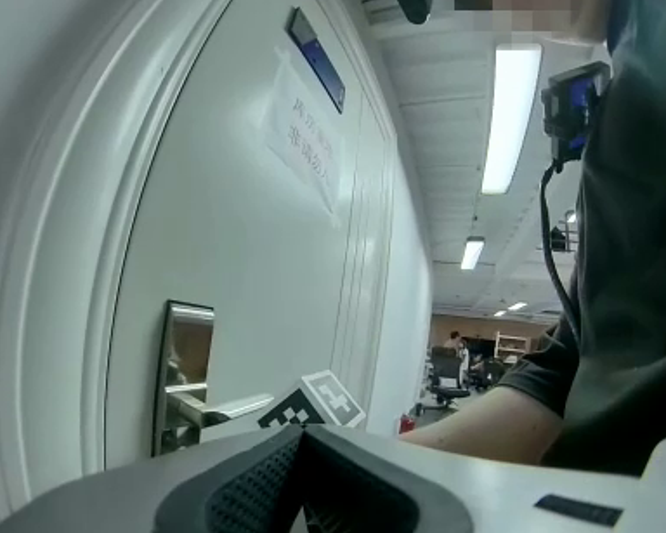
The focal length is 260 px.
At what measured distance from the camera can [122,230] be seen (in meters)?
0.215

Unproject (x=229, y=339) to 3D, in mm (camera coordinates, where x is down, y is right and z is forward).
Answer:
(108, -153, 360)

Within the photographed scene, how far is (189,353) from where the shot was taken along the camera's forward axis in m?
0.281

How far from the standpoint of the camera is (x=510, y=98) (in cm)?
103.3

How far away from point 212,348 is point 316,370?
349 mm

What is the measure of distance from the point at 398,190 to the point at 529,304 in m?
4.381

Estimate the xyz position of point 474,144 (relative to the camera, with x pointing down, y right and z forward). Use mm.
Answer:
(-911, 1051, 1796)

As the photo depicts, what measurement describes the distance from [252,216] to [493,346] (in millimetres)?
5024

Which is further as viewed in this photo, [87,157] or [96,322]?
[96,322]

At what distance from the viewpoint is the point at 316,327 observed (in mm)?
612

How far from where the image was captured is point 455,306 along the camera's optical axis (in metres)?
4.591

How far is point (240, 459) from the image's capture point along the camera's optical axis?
2.71 inches

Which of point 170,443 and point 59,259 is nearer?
point 59,259

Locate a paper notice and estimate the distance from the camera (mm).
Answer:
(306,132), 548 mm

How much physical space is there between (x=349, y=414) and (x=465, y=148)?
217.6 cm

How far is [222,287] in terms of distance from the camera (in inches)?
13.78

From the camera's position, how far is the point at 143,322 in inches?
9.36

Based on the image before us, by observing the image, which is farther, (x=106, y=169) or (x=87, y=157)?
(x=106, y=169)
